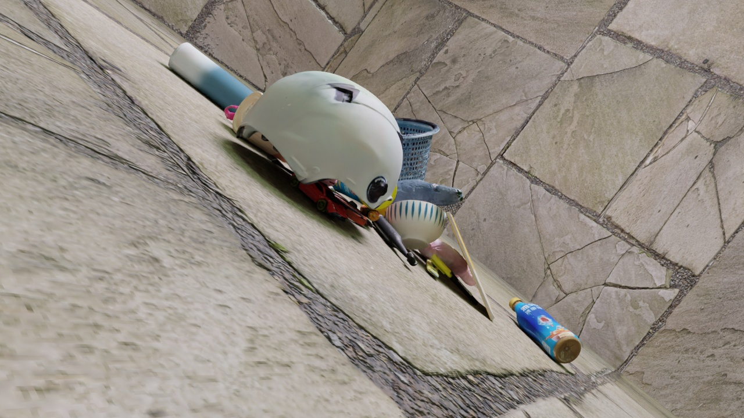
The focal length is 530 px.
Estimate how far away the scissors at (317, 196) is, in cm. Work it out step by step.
Edges: (271, 160), (371, 224)
Actual size across the view ≈ 19.3 cm
Size in pixels = √((371 - 271)² + (224 - 160)²) = 119 px
Distance = focal length · actual size / size in pixels = 530 · 19.3 / 119 = 86.0 cm
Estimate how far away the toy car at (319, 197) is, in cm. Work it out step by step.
Edges: (294, 175), (342, 219)
Actual size across the view ≈ 9.4 cm
Size in pixels = √((342 - 294)² + (219 - 175)²) = 65 px
Distance = focal length · actual size / size in pixels = 530 · 9.4 / 65 = 76.6 cm
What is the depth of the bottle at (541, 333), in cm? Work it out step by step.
Edges: (510, 300), (577, 357)
Actual size across the view ≈ 18.9 cm
Size in pixels = √((577 - 510)² + (357 - 300)²) = 88 px
Distance = focal length · actual size / size in pixels = 530 · 18.9 / 88 = 113.8 cm
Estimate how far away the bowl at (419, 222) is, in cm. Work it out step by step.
Edges: (385, 218), (446, 218)
Actual size across the view ≈ 11.6 cm
Size in pixels = 446 - 385 = 61 px
Distance = focal length · actual size / size in pixels = 530 · 11.6 / 61 = 100.8 cm
